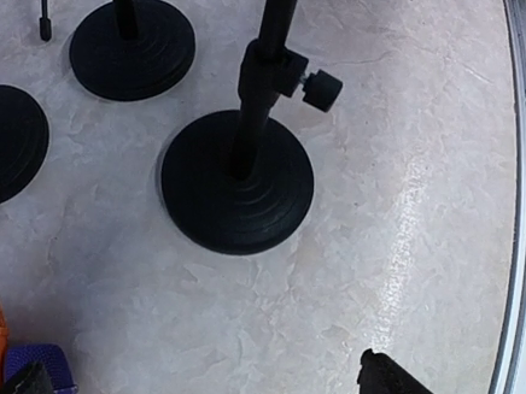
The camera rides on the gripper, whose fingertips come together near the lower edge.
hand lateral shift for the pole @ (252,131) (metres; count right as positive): 0.03
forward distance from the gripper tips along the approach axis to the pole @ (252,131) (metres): 0.17
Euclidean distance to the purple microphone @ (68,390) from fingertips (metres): 0.18
